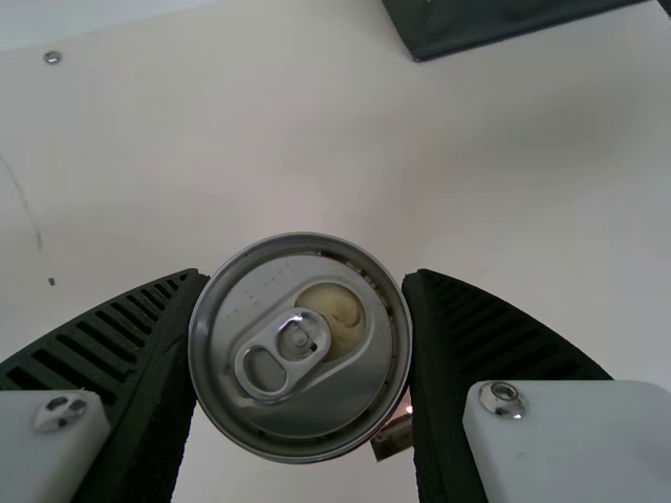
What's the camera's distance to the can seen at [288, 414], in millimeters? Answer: 97 millimeters.
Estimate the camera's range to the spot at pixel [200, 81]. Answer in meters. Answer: 0.368 meters.
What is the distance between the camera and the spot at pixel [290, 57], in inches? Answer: 15.1 inches.
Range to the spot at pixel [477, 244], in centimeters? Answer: 34.4 centimeters.
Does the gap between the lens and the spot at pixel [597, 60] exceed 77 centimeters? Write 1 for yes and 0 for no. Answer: 0
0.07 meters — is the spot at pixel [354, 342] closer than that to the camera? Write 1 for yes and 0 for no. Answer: 0
